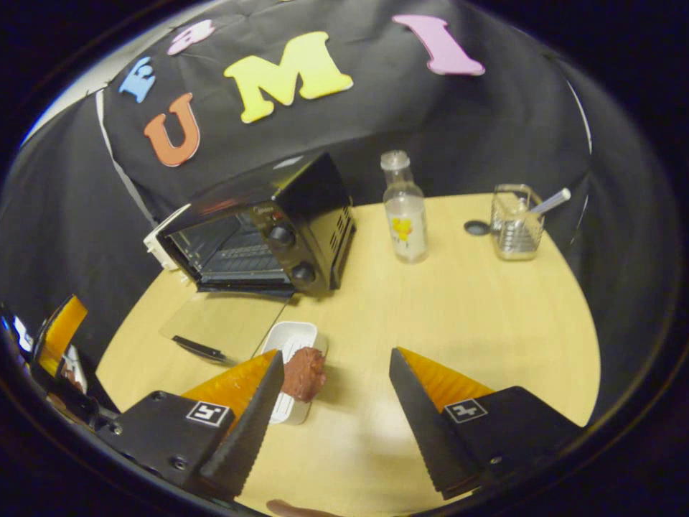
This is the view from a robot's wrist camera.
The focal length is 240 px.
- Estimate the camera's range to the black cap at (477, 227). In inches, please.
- approximately 16.1 inches
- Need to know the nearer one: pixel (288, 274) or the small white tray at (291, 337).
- the small white tray at (291, 337)
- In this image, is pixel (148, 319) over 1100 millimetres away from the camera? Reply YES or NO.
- NO
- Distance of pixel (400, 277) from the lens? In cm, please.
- approximately 36.6 centimetres
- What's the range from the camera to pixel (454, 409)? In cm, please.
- approximately 6.4 centimetres
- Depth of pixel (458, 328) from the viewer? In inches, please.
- approximately 10.2 inches
